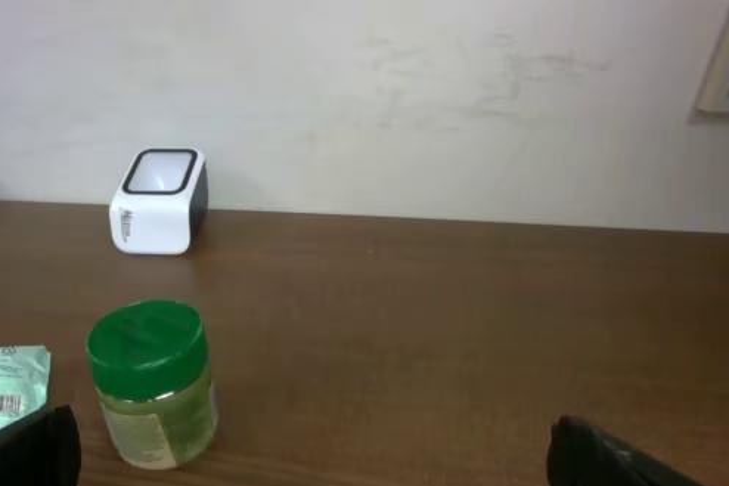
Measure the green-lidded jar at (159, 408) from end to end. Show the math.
True size: about 10.1 cm
Edge pixels: (138, 302), (171, 468)
Size in the image = sqrt((171 - 138)^2 + (468 - 302)^2) = 169 px
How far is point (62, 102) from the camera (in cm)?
62.3
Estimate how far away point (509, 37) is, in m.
0.513
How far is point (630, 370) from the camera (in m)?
0.365
